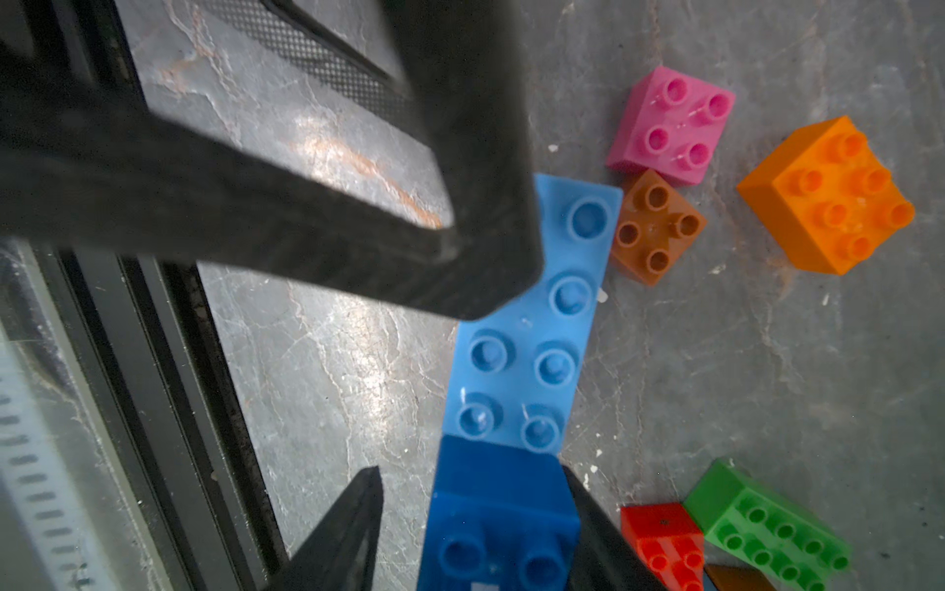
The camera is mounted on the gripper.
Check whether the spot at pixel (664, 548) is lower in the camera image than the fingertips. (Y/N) Y
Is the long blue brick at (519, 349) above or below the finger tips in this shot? above
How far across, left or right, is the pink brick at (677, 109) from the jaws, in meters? right 0.078m
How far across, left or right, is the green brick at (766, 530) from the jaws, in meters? right 0.143m
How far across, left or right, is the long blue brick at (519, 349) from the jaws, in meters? right 0.013m
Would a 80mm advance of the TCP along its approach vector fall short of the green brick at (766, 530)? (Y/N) N
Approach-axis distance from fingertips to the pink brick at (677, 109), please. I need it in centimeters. 7.6cm
